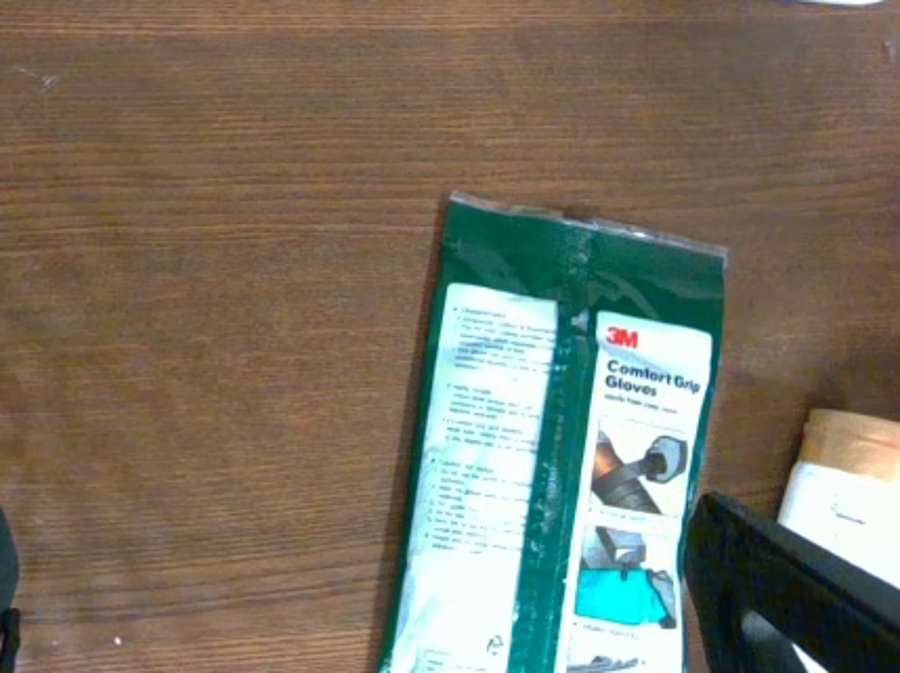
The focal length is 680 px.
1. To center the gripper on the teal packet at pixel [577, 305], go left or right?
right
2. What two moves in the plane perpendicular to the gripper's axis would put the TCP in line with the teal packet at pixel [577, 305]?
4.1 inches right, 2.8 inches down
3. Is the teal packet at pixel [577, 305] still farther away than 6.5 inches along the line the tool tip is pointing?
yes
